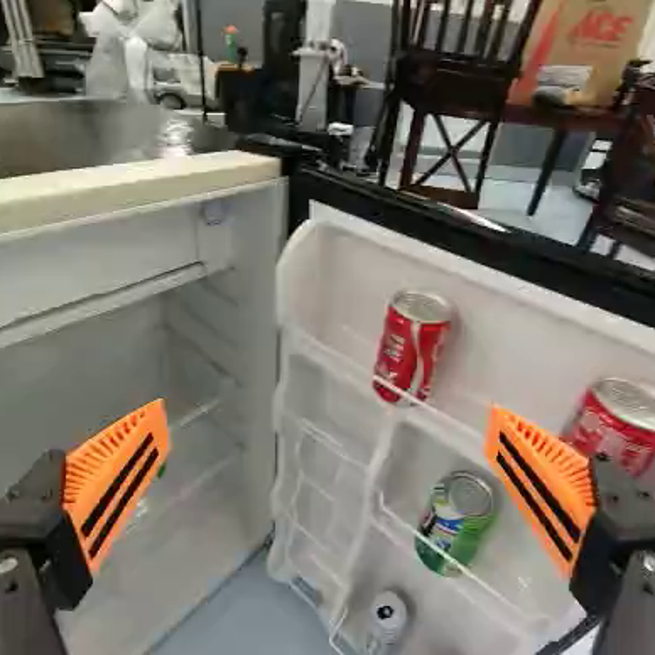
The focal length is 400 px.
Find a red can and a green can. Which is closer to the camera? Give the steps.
Red can: pixel (419, 316), depth ≈ 34.7 cm
Green can: pixel (460, 514), depth ≈ 40.4 cm
Compare the depths: 34.7 < 40.4
Closer: red can
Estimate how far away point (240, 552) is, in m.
0.761
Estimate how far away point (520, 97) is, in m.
2.127
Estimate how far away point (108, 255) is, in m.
0.432
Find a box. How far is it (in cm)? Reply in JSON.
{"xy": [595, 10], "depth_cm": 196.1}
